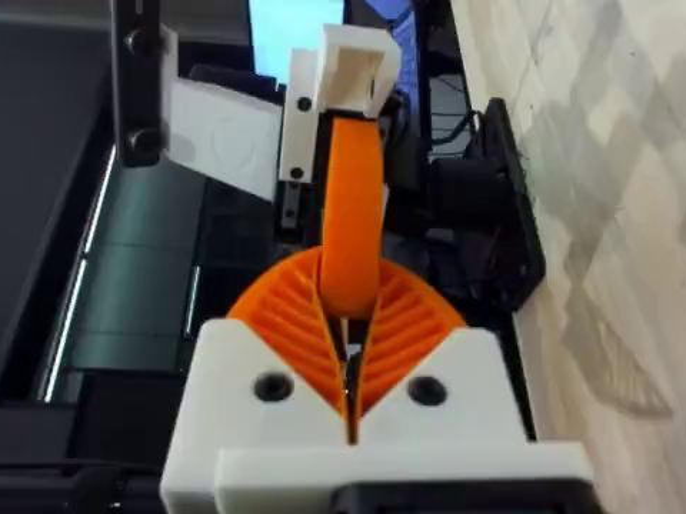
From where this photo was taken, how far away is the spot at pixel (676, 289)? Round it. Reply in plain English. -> In camera coordinates, the spot at pixel (676, 289) has a depth of 0.25 m.
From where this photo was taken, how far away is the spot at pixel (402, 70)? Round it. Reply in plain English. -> In camera coordinates, the spot at pixel (402, 70) has a depth of 1.01 m.
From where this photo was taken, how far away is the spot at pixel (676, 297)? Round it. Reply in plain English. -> In camera coordinates, the spot at pixel (676, 297) has a depth of 0.25 m.
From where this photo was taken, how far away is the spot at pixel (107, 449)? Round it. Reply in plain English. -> In camera coordinates, the spot at pixel (107, 449) has a depth of 1.76 m.
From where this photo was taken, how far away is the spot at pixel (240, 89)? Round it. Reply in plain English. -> In camera coordinates, the spot at pixel (240, 89) has a depth of 0.36 m.
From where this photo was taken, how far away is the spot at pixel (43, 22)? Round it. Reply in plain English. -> In camera coordinates, the spot at pixel (43, 22) has a depth of 3.52 m.
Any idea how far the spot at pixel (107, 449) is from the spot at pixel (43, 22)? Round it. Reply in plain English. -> As the crow flies, the spot at pixel (107, 449) to the spot at pixel (43, 22) is 3.13 m.
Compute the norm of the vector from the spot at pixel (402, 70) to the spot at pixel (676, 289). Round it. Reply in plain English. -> Between the spot at pixel (402, 70) and the spot at pixel (676, 289), the distance is 0.85 m.
